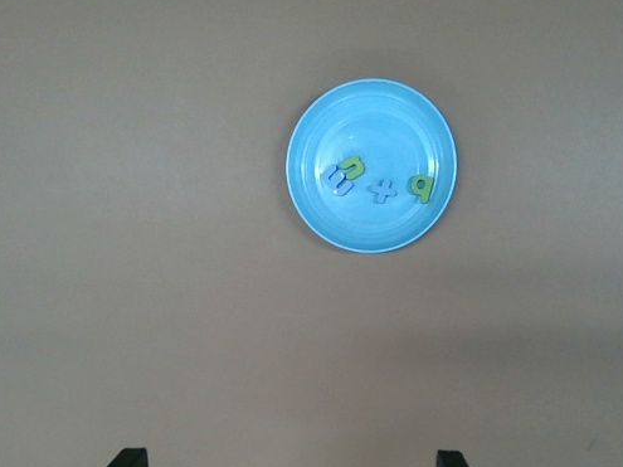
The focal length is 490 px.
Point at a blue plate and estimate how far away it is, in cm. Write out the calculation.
Position in the image: (370, 113)
Opposite edges: (371, 78), (371, 252)
Size in the image = 252 - 78 = 174 px
Actual size: about 19.9 cm
Distance from the camera = focal length * actual size / size in the image = 490 * 19.9 / 174 = 56.0 cm
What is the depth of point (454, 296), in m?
0.618
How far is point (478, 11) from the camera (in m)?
0.561
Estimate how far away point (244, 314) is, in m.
0.630
